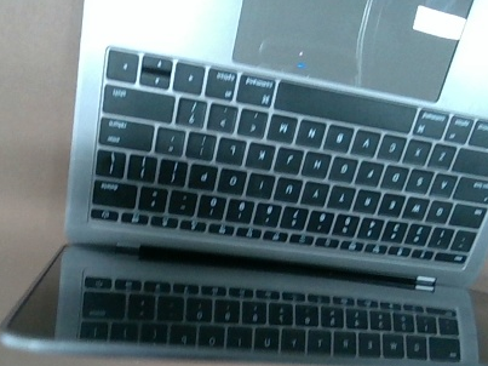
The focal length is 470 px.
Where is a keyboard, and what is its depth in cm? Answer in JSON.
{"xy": [245, 156], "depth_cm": 28.8}
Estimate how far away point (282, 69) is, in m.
0.27
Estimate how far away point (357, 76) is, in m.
0.28
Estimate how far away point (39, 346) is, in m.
0.22
